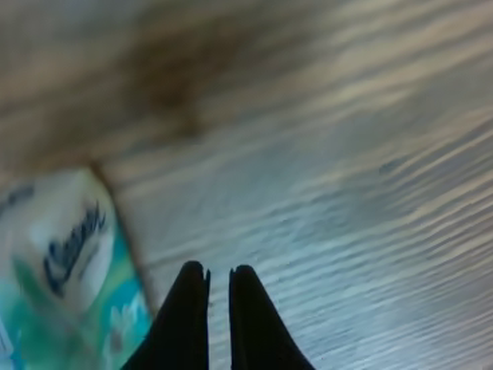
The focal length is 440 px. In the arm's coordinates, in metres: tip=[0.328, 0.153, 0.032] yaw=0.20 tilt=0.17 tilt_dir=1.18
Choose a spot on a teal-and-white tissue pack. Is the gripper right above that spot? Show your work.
Teal-and-white tissue pack: at (52, 241)
Spot straight below the gripper: (220, 206)
Error right in the image ≈ -0.047 m
Error up in the image ≈ -0.004 m
Image right, in the arm's axes = (cos(yaw), sin(yaw)) = (cos(0.20), sin(0.20)) = (0.980, 0.199)
Image up, in the arm's axes = (-sin(yaw), cos(yaw)) = (-0.199, 0.980)
Move = error right * image right + error up * image up = -0.047 * (0.980, 0.199) + (-0.004) * (-0.199, 0.980) = (-0.045, -0.013) m
Goal = tip + move = (0.328, 0.153) + (-0.045, -0.013) = (0.283, 0.140) m
Distance to move = sqrt((-0.045)^2 + (-0.013)^2) = 0.047 m
Lined up (within 0.02 m)? 0.047 >= 0.02, so no
